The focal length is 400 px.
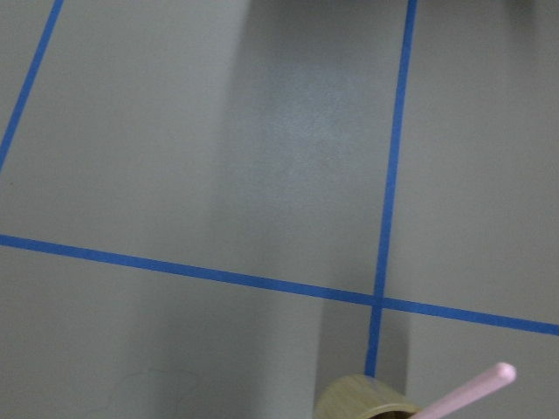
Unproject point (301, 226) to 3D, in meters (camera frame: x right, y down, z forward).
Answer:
(0.021, 0.018, 0.403)

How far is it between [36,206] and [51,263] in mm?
61

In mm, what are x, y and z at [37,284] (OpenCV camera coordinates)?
(-233, 73, 386)

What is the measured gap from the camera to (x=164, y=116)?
16.89 inches

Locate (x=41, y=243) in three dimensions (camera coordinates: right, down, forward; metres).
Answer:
(-0.234, 0.035, 0.395)

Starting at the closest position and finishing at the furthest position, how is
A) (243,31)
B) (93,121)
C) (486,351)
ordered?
(486,351), (93,121), (243,31)

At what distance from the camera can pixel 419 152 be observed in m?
0.424

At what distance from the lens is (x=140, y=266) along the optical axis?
0.391 metres

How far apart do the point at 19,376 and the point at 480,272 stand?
0.444 meters

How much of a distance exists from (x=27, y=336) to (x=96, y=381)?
0.258 ft

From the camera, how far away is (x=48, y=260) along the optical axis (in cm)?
39.1

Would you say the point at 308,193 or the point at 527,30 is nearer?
the point at 308,193

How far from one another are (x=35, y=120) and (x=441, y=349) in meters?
0.470

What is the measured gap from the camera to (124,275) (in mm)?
389

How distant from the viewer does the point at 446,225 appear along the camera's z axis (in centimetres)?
40.6

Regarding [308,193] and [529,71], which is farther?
[529,71]

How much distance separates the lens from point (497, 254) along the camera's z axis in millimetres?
399

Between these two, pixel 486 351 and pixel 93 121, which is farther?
pixel 93 121

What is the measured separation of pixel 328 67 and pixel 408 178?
5.90 inches

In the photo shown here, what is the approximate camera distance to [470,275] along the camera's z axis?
39.4 cm

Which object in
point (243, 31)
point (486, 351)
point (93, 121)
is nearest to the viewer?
point (486, 351)

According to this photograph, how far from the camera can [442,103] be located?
43.7 centimetres

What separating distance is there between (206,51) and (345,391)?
0.369 metres
